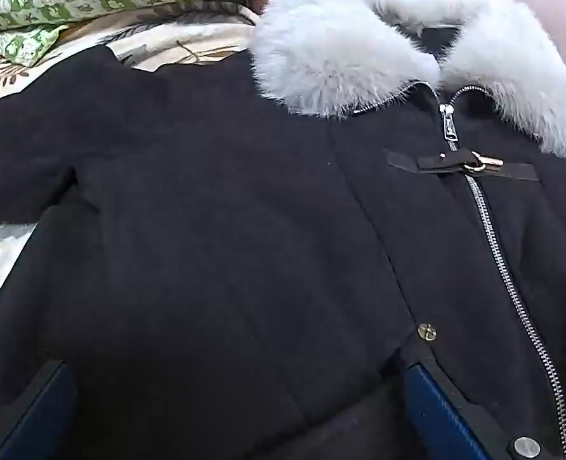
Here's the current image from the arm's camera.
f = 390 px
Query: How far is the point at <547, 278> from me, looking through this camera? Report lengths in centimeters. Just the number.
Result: 19.3
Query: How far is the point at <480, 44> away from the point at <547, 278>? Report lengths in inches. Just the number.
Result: 9.0
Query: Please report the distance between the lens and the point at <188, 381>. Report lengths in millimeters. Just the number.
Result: 136
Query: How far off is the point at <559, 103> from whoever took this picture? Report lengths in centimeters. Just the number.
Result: 27.2
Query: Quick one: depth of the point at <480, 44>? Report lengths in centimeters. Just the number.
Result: 30.4
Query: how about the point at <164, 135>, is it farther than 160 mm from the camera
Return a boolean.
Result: True
